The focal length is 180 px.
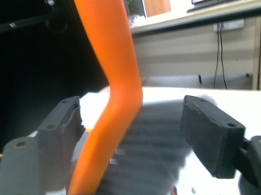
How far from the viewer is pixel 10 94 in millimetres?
979

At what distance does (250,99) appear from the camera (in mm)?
410

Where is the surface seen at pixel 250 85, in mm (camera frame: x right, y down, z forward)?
(866, -86, 1354)

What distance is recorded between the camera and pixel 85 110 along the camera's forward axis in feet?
1.732

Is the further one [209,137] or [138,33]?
[138,33]

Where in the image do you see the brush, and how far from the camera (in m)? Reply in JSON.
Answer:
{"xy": [116, 76], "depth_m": 0.082}

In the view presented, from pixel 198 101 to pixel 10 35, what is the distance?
122.3cm

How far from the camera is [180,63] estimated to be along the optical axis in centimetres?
148.3

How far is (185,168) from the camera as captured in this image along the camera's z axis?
0.274 metres

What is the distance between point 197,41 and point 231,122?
141.1 cm

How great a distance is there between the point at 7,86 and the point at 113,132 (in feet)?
3.724

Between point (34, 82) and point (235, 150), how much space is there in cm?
123.5

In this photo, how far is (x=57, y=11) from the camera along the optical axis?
4.237 ft

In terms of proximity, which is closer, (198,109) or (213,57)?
(198,109)

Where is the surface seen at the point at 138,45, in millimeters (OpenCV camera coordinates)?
(65, -466, 1581)

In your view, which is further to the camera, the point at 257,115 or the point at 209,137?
the point at 257,115

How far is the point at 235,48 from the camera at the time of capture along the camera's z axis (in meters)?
1.259

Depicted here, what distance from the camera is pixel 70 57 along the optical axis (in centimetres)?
138.8
